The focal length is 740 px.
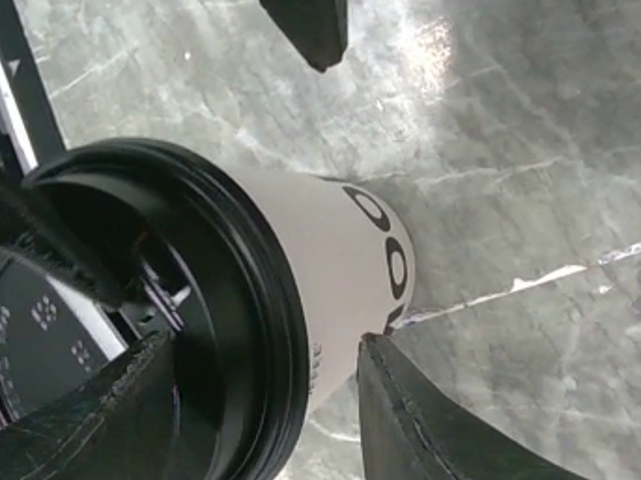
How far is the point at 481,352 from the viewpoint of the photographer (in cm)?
24.2

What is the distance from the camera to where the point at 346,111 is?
0.836 ft

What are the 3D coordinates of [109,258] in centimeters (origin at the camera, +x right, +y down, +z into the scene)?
(-4.3, 0.4, 14.7)

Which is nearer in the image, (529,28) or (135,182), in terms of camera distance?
(135,182)

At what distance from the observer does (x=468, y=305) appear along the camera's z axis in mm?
242

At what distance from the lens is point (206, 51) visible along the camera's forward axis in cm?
28.1

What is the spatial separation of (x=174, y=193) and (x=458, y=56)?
124 mm

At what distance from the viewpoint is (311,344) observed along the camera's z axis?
15.6 centimetres

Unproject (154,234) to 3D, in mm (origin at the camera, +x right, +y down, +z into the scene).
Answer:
(-32, -1, 139)

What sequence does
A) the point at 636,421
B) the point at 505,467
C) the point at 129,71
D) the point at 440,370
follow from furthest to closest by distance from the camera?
1. the point at 129,71
2. the point at 440,370
3. the point at 636,421
4. the point at 505,467

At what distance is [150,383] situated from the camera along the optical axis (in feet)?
0.401

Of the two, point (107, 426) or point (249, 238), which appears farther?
point (249, 238)

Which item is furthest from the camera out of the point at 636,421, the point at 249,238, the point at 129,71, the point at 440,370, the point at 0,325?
the point at 129,71

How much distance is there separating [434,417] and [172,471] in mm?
76

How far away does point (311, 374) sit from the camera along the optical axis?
158 millimetres

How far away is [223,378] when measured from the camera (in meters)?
0.141

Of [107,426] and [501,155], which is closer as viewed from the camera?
[107,426]

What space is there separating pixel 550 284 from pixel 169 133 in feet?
0.520

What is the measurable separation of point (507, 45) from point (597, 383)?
0.106m

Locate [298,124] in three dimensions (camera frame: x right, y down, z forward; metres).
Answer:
(-0.008, -0.041, 0.265)

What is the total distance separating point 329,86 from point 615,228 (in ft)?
0.343

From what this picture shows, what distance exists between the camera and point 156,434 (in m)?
0.125

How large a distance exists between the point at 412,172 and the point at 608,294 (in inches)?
2.82
